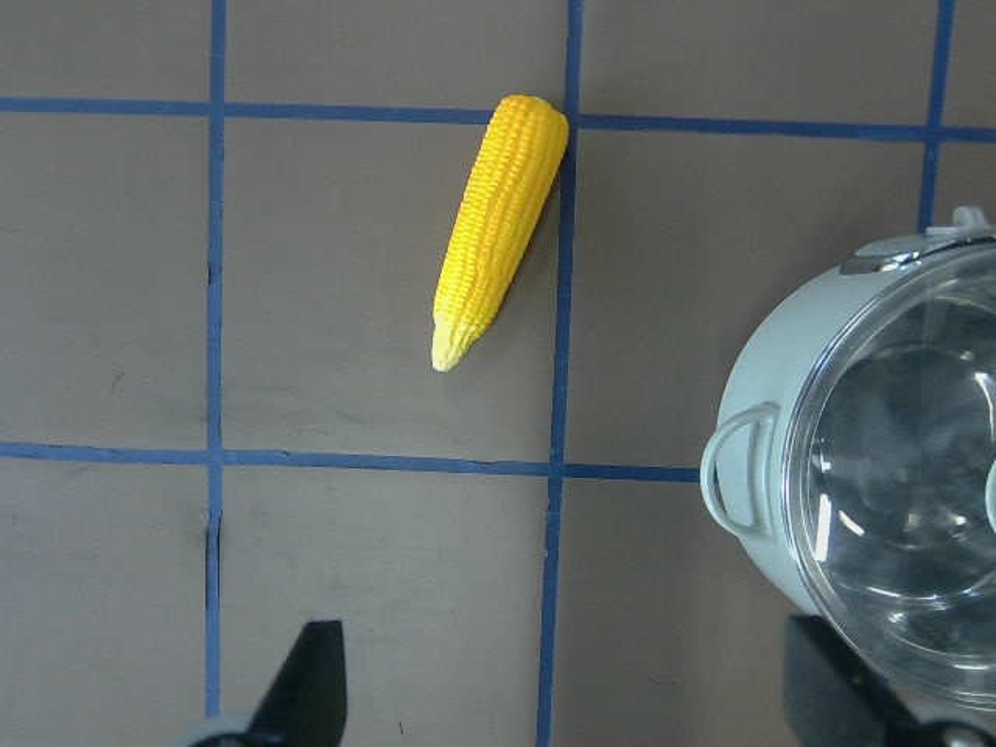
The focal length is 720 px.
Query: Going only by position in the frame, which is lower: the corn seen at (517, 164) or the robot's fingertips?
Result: the robot's fingertips
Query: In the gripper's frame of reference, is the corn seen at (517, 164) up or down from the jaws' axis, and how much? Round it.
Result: up: 6 in
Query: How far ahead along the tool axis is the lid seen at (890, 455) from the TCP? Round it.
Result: 11 in
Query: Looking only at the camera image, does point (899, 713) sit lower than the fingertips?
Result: yes
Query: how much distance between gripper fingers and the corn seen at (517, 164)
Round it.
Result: 13 in
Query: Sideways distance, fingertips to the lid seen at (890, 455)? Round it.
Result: right: 9 in
